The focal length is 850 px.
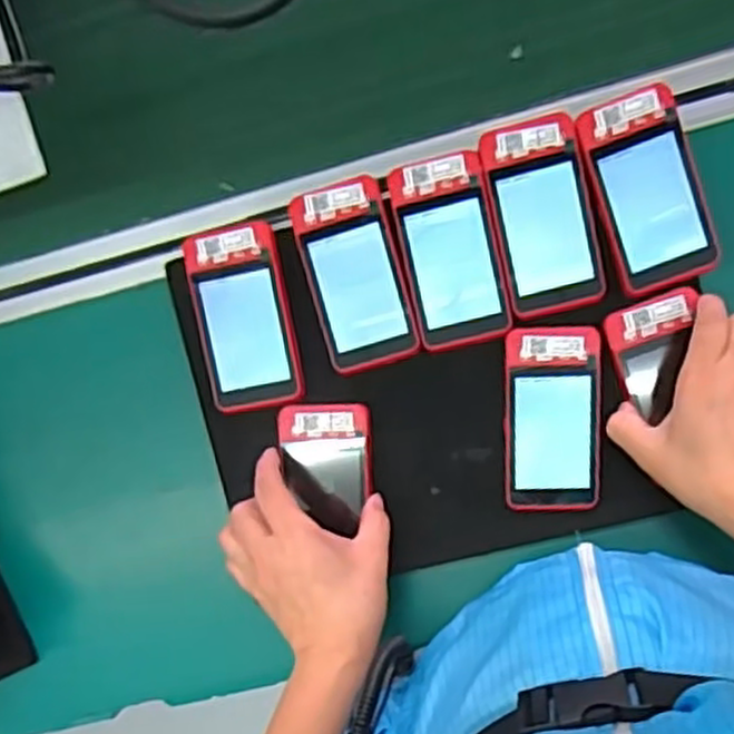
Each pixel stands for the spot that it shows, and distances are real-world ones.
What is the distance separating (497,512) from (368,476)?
9.4 centimetres

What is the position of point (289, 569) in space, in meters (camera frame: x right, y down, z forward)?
(-0.048, 0.128, 0.517)

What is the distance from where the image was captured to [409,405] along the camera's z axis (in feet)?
1.96

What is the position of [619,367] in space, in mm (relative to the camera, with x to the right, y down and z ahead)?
(167, 4, 565)

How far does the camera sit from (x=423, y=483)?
0.60m

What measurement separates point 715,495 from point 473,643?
177 mm

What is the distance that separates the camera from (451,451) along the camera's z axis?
1.948 feet

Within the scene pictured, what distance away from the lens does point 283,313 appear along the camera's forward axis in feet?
1.98

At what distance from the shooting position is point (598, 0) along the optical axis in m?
0.62

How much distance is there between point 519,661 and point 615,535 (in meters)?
0.23

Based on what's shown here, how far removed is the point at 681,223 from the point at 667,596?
272mm

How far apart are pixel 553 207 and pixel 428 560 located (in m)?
0.25

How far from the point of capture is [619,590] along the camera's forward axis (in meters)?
0.39

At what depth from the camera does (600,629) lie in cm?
37.2

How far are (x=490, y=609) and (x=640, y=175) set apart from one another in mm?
299

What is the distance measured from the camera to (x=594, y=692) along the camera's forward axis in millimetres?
344

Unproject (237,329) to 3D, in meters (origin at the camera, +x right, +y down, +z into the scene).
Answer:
(-0.087, -0.019, 0.607)

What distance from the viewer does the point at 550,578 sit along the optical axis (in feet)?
1.41
